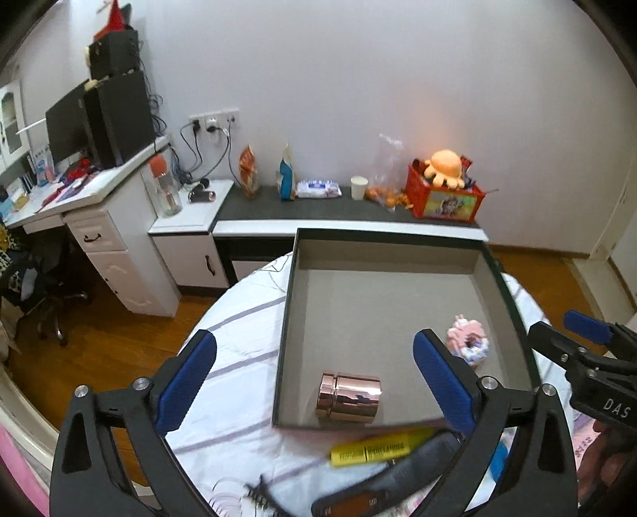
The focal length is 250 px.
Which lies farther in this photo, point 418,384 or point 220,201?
point 220,201

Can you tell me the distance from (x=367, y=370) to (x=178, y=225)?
0.913m

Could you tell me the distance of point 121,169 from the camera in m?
0.652

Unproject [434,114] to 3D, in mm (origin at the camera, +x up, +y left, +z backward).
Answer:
(655, -543, -849)

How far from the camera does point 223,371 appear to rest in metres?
0.236

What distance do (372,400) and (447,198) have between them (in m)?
0.973

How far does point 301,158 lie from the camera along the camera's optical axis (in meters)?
1.046

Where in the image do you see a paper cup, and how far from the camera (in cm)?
(359,187), 101.9 cm

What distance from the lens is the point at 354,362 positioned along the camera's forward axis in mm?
247

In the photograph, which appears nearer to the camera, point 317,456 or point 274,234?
point 317,456

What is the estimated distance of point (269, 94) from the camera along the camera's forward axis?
832 millimetres

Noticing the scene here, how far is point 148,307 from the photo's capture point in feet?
3.323

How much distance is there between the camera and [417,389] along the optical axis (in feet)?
0.722

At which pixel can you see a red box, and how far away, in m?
[444, 197], 0.902 m

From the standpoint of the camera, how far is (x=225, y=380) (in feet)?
0.749

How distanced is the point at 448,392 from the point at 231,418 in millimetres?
214

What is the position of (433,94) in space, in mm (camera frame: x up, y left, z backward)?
(724, -521, -783)

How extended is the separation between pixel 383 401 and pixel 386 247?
0.200 metres

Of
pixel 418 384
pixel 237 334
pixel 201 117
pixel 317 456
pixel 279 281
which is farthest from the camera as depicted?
pixel 201 117
